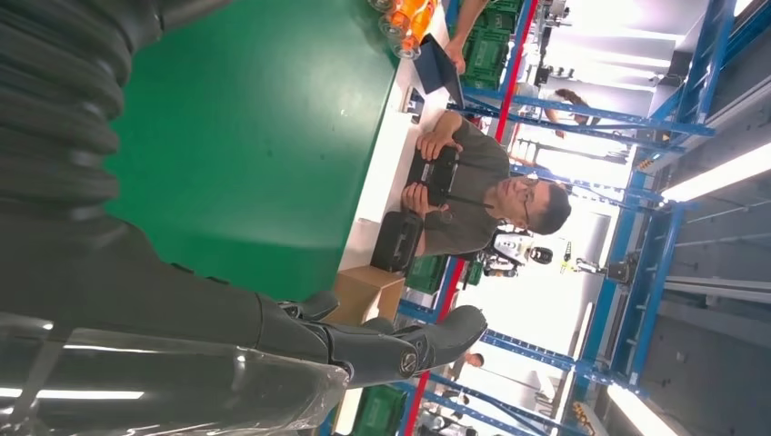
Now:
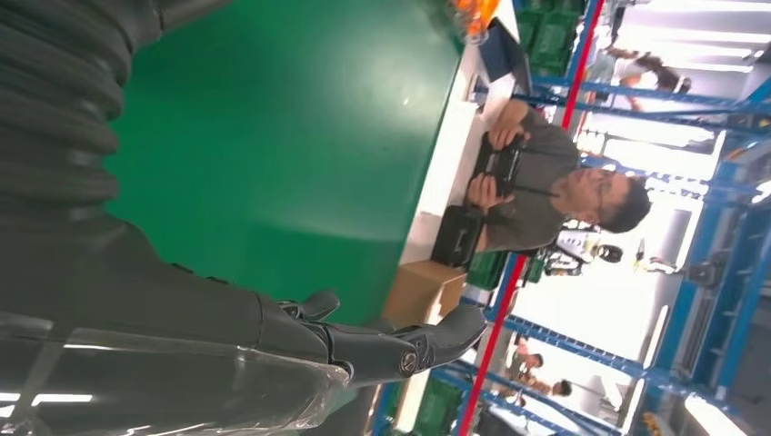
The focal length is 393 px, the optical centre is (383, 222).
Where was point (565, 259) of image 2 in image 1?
[503, 260]
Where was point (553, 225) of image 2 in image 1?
[487, 230]
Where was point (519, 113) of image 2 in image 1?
[453, 124]
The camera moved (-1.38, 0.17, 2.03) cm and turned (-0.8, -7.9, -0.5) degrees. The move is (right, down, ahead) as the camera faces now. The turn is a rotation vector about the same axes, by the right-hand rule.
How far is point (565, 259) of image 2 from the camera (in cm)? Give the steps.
In image 1: (503, 260)
Lens distortion: small
Without the rotation = (503, 260) rotated by (0.8, 7.9, 0.5) degrees = (565, 258)
Disparity in y = 258 - 259 = -1 px, too small to triangulate
Depth ≈ 359.8 cm
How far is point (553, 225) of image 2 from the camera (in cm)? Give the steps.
In image 1: (487, 230)
Lens distortion: small
Without the rotation = (487, 230) rotated by (0.8, 7.9, 0.5) degrees = (547, 226)
Disparity in x = 547 - 553 = -6 px, too small to triangulate
Depth ≈ 124.6 cm
